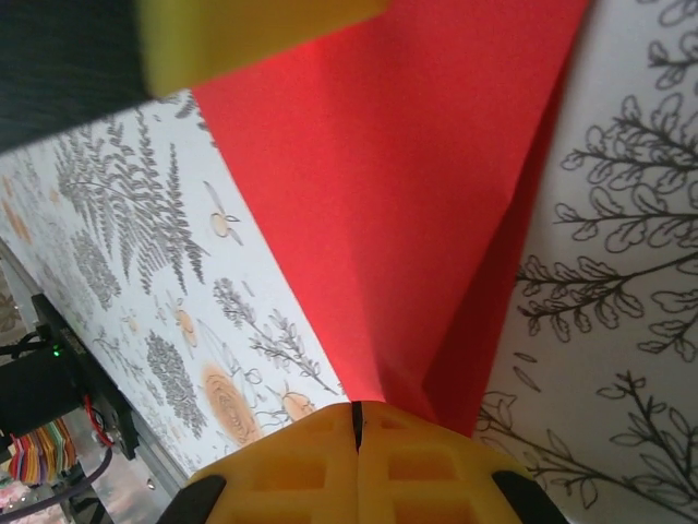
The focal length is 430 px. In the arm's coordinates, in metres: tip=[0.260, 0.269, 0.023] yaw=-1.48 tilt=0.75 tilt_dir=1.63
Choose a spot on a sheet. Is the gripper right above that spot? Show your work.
Sheet: pixel (404, 197)
Where the gripper would land: (390, 396)
Error right in the image ≈ 0.002 m
Error up in the image ≈ 0.049 m
Image right, in the arm's axes = (cos(yaw), sin(yaw)) = (cos(-1.48), sin(-1.48)) = (0.091, -0.996)
Image up, in the arm's axes = (-sin(yaw), cos(yaw)) = (0.996, 0.091)
Move = error right × image right + error up × image up = 0.002 × (0.091, -0.996) + 0.049 × (0.996, 0.091) = (0.049, 0.002) m
New position = tip + move = (0.260, 0.269) + (0.049, 0.002) = (0.309, 0.271) m
Distance to move = √(0.049² + 0.002²) = 0.049 m
Lined up (within 0.02 m)? 0.049 ≥ 0.02, so no
